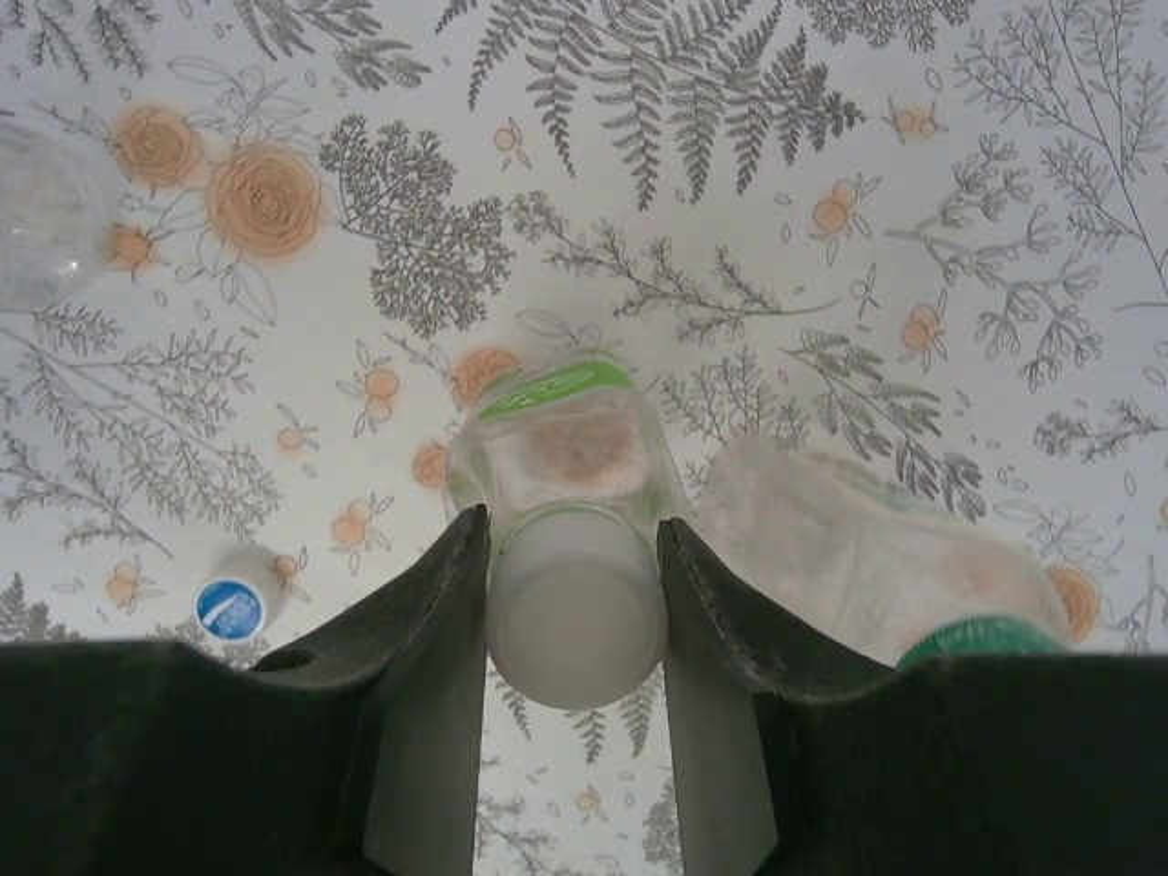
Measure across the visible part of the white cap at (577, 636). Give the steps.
Actual size ≈ 3.7 cm
Edges: (577, 510), (577, 709)
Size in the image = 709 − 510 = 199 px
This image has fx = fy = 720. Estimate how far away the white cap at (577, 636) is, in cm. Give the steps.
Distance = focal length × actual size / size in the image = 720 × 3.7 / 199 = 13.4 cm
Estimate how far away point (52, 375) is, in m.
0.271
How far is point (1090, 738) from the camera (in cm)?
3.2
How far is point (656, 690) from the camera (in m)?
0.304
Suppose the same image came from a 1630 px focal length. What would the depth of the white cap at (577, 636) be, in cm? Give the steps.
Distance = focal length × actual size / size in the image = 1630 × 3.7 / 199 = 30.3 cm
